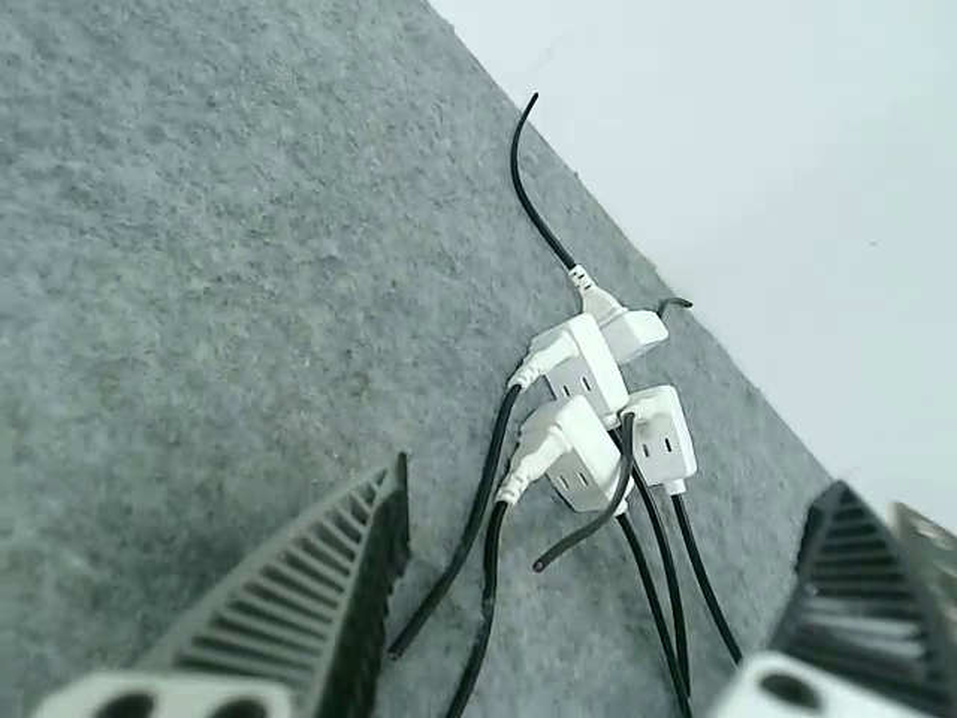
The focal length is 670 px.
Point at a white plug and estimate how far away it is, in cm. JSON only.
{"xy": [666, 459], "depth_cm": 35.5}
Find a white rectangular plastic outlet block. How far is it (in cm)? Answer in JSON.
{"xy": [589, 374], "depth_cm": 31.9}
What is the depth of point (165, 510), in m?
0.174
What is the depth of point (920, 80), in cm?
39.7
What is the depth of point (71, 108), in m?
0.199
